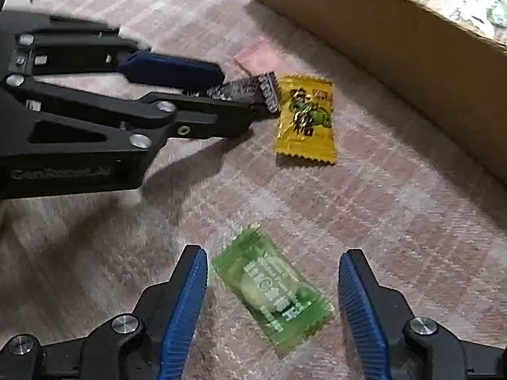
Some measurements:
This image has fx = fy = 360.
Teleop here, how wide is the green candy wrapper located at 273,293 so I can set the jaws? ~2 cm
